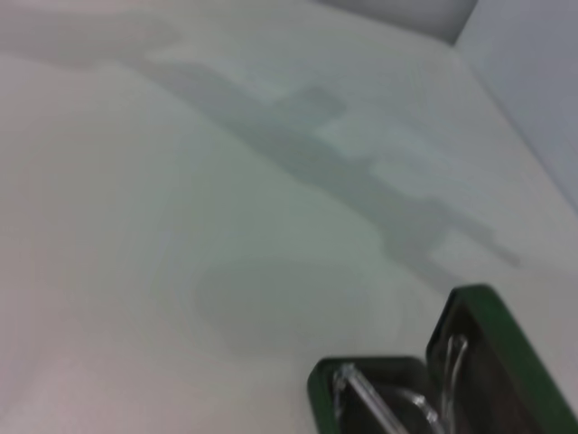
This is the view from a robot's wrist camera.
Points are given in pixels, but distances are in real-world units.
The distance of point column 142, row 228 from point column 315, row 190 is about 0.135 m.
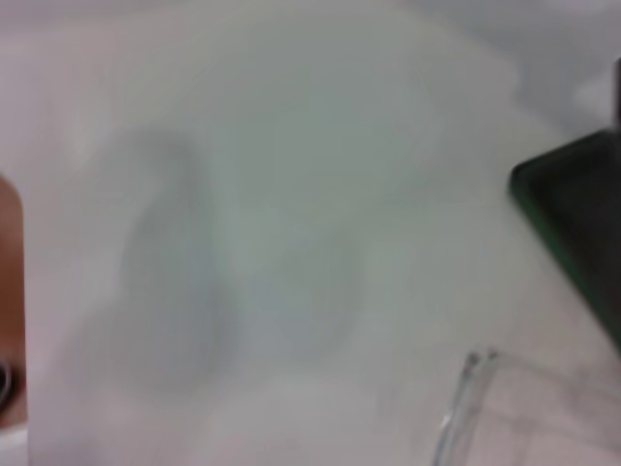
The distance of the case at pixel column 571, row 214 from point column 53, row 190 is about 0.309 m.
